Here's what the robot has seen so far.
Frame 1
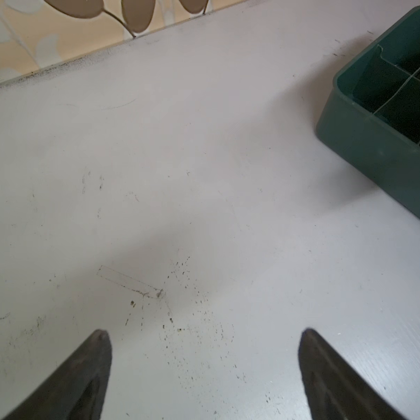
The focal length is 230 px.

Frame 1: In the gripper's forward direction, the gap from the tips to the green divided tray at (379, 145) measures 23 centimetres.
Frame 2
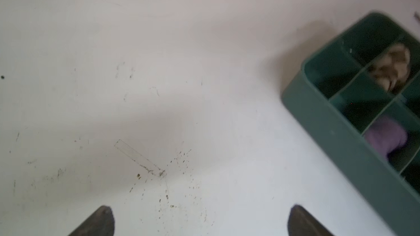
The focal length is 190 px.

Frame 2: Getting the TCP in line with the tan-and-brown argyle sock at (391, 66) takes 32 centimetres right and 1 centimetre up.
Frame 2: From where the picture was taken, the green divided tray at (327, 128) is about 28 centimetres away.
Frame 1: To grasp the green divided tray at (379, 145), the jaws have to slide right.
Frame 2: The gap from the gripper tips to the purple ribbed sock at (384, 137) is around 32 centimetres.
